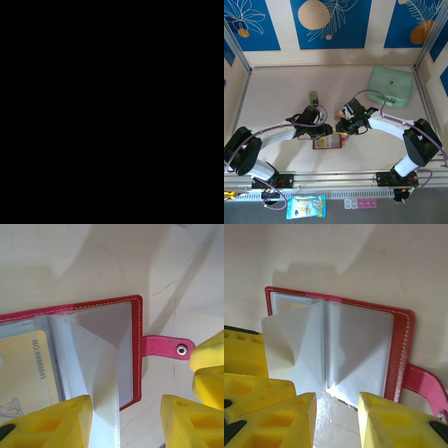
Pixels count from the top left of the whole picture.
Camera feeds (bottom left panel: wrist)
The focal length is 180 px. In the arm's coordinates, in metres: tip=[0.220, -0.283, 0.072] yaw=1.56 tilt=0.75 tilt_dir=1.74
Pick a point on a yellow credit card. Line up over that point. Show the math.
Yellow credit card: pixel (16, 373)
Going straight down, the gripper lands at: (74, 366)
Gap right in the image ≈ -0.038 m
Gap up in the image ≈ 0.014 m (as if seen from straight overhead; perspective puts the point's pixel below the landing spot)
Image right, in the arm's axes = (cos(yaw), sin(yaw)) = (cos(1.56), sin(1.56)) = (0.011, 1.000)
Image up, in the arm's axes = (-sin(yaw), cos(yaw)) = (-1.000, 0.011)
Move = gap right * image right + gap up * image up = -0.038 * (0.011, 1.000) + 0.014 * (-1.000, 0.011) = (-0.014, -0.038) m
Target = tip + move = (0.220, -0.283) + (-0.014, -0.038) = (0.206, -0.321) m
Length of the move = sqrt((-0.014)^2 + (-0.038)^2) = 0.040 m
Lined up already (within 0.02 m)? 0.040 >= 0.02, so no
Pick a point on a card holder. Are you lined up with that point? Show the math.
Card holder: pixel (135, 317)
Going straight down, the gripper lands at: (74, 366)
Gap right in the image ≈ 0.052 m
Gap up in the image ≈ 0.030 m
Image right, in the arm's axes = (cos(yaw), sin(yaw)) = (cos(1.56), sin(1.56)) = (0.011, 1.000)
Image up, in the arm's axes = (-sin(yaw), cos(yaw)) = (-1.000, 0.011)
Move = gap right * image right + gap up * image up = 0.052 * (0.011, 1.000) + 0.030 * (-1.000, 0.011) = (-0.029, 0.052) m
Target = tip + move = (0.220, -0.283) + (-0.029, 0.052) = (0.191, -0.231) m
Length of the move = sqrt((-0.029)^2 + 0.052^2) = 0.060 m
Lined up (within 0.02 m)? 0.060 >= 0.02, so no
